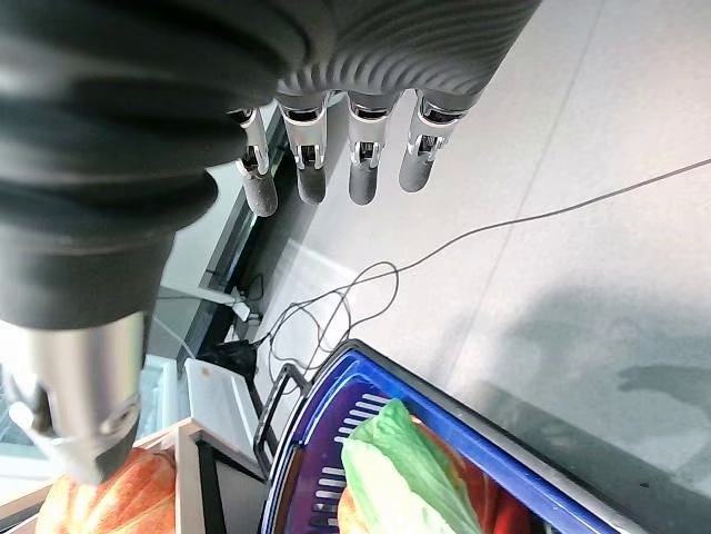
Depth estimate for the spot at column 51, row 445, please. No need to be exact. 7 cm
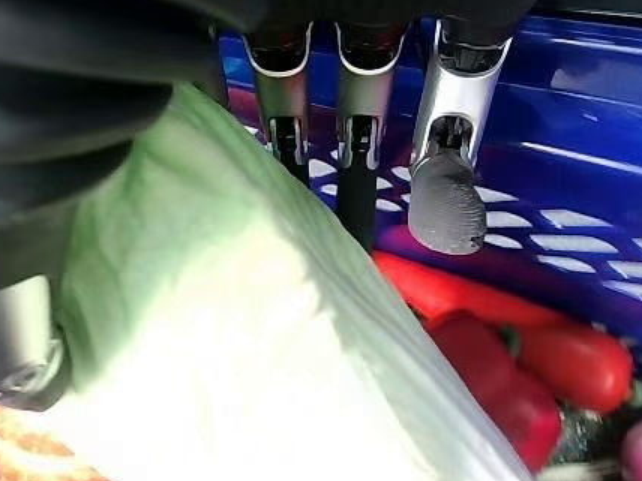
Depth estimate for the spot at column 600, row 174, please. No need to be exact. 16 cm
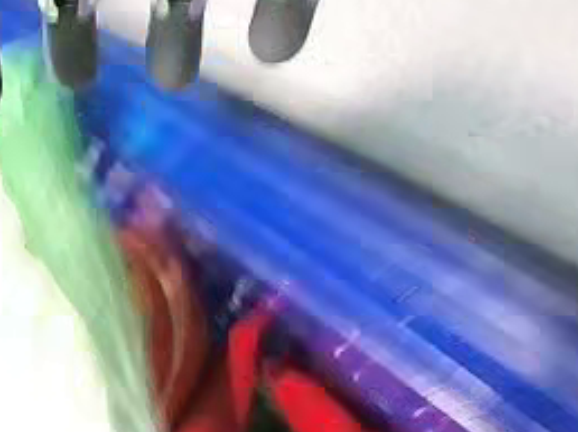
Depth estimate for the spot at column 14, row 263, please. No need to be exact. 21 cm
